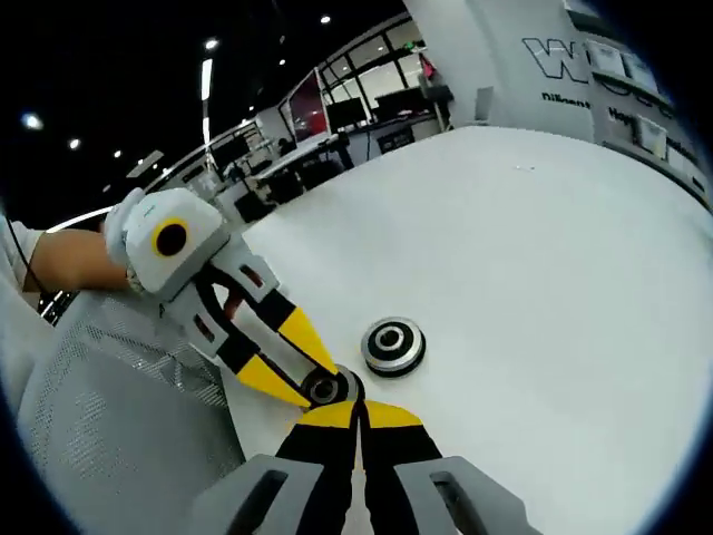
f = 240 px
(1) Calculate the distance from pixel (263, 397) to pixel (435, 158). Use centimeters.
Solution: approx 57.6 cm
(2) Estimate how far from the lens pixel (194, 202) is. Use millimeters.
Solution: Approximately 115 mm.
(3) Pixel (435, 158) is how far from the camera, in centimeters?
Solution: It's roughly 49.1 cm from the lens.
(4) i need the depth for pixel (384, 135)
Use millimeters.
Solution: Its depth is about 1640 mm.
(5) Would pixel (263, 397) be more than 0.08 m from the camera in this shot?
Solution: Yes.
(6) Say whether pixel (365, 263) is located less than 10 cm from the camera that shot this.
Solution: No.
